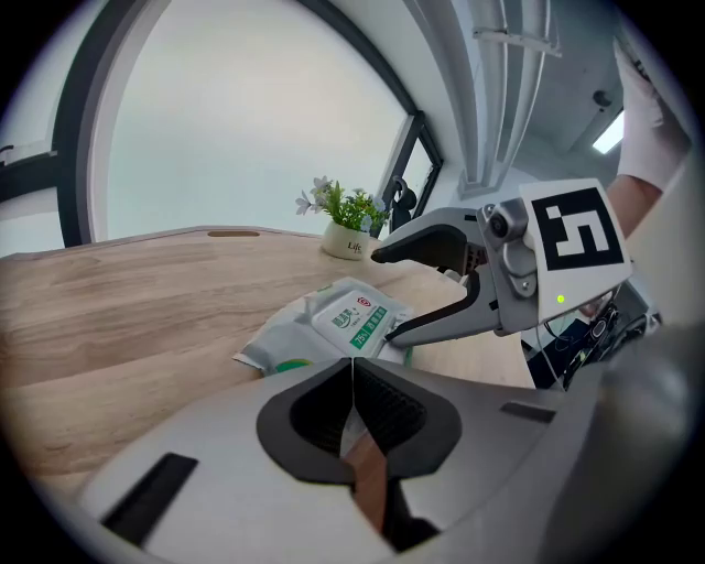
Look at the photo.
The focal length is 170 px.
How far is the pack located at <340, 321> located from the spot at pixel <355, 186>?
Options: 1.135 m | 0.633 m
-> 1.135 m
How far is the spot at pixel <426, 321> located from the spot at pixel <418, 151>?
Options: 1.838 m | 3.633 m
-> 1.838 m
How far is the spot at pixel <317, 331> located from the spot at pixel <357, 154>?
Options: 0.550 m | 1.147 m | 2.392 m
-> 1.147 m
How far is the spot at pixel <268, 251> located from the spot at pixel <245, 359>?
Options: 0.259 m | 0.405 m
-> 0.259 m
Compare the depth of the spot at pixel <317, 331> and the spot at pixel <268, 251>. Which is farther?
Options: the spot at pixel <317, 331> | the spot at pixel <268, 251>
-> the spot at pixel <268, 251>
